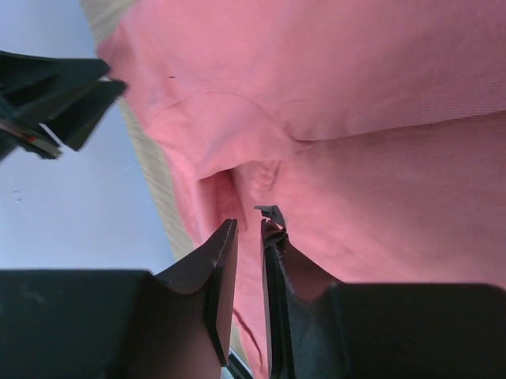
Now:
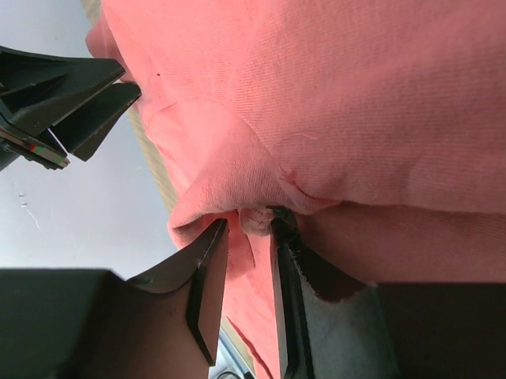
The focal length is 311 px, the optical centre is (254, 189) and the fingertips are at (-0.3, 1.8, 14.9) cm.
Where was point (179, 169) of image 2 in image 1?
[180, 155]
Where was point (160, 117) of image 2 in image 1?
[167, 112]
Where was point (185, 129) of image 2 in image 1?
[192, 119]
